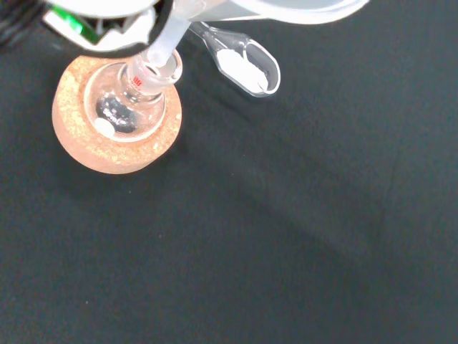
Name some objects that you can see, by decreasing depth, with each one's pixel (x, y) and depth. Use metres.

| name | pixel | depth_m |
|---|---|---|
| glass weighing funnel | [239, 57] | 0.356 |
| clear glass flask | [124, 102] | 0.256 |

